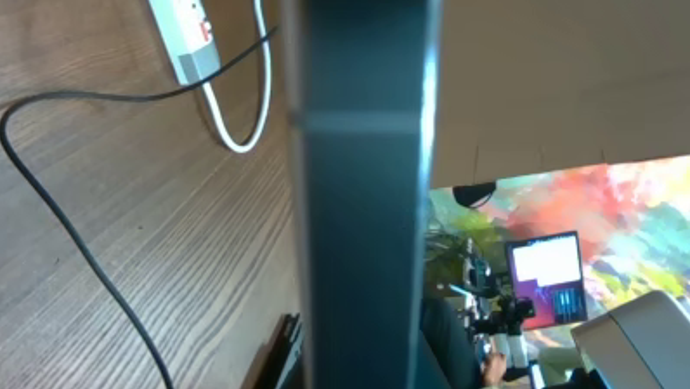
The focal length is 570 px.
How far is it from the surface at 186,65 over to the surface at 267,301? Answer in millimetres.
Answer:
Roughly 294 mm.
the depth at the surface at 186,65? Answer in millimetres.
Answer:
Approximately 541 mm.
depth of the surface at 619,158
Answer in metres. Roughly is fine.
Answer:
Approximately 0.93 m.
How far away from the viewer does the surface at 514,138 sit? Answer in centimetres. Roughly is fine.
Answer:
I'd estimate 94 cm.
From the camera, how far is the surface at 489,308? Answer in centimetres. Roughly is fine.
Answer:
Approximately 226 cm.
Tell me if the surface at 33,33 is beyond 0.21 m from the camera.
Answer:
Yep.
